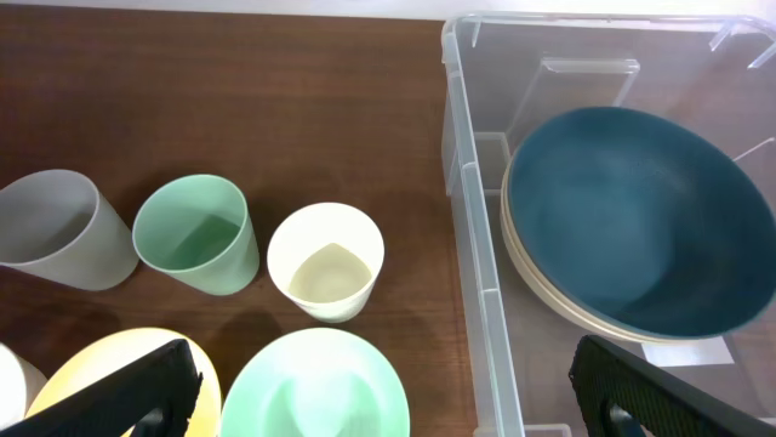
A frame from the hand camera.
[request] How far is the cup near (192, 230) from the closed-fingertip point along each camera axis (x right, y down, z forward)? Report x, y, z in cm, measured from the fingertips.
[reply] (-16.3, -2.5, 23.2)
